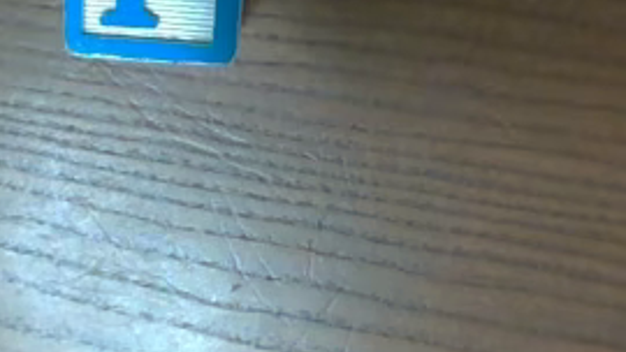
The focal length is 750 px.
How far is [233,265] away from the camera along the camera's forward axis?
17.4cm

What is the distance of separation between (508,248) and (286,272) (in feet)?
0.159

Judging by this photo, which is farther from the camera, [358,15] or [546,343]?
[546,343]

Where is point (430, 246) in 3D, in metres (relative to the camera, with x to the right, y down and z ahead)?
(0.025, 0.016, 0.175)

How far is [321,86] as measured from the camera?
6.37 inches

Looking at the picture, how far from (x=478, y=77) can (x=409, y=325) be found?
59 mm

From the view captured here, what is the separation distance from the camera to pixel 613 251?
177 mm

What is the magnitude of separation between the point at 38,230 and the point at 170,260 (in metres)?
0.032

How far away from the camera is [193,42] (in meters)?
0.127

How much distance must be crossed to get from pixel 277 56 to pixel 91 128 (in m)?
0.043

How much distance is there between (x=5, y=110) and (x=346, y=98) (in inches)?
2.93

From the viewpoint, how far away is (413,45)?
160mm

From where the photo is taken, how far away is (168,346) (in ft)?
0.592

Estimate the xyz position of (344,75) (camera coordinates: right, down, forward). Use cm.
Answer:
(0.6, -2.1, 16.1)

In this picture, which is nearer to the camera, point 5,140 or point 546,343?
point 5,140

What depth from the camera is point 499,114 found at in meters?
0.166

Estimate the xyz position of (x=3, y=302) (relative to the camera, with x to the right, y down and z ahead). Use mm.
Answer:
(-76, 31, 174)

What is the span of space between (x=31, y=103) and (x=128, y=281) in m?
0.048

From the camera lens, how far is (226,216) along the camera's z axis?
6.70 inches

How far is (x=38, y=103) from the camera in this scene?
0.521 ft
